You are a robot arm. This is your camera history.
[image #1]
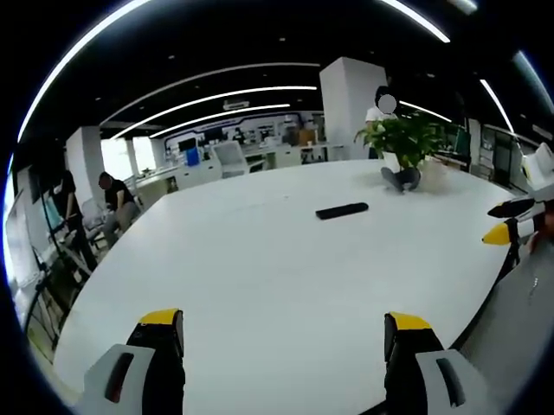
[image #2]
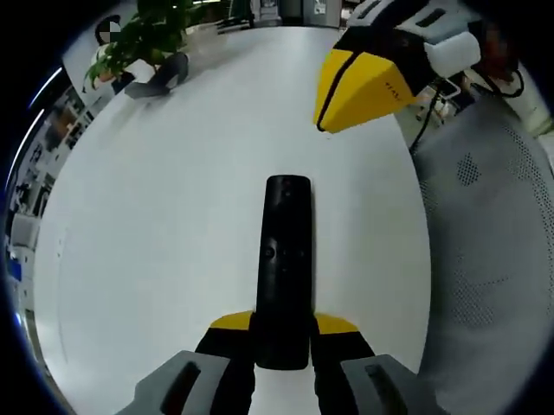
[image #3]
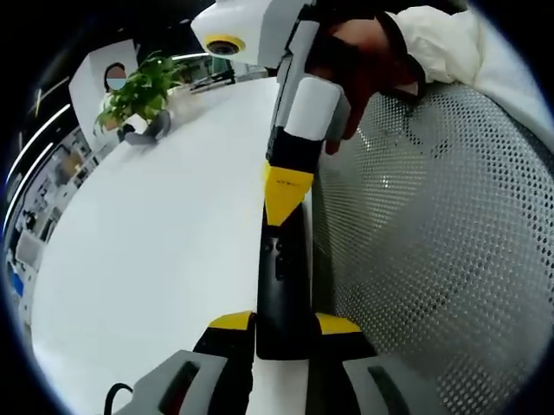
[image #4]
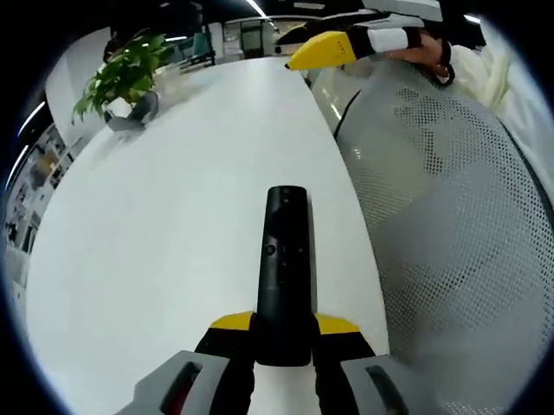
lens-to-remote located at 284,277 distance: 11 centimeters.
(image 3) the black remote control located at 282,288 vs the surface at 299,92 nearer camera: The surface at 299,92.
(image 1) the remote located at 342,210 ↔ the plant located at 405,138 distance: 43 centimeters.
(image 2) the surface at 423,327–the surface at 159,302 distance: 24 centimeters.
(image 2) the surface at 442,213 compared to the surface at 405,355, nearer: The surface at 405,355.
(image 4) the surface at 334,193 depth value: 18 centimeters.
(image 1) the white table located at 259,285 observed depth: 27 centimeters.
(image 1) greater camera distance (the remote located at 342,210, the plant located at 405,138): The plant.
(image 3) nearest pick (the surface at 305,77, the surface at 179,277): The surface at 305,77.
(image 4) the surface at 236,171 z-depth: 20 centimeters.
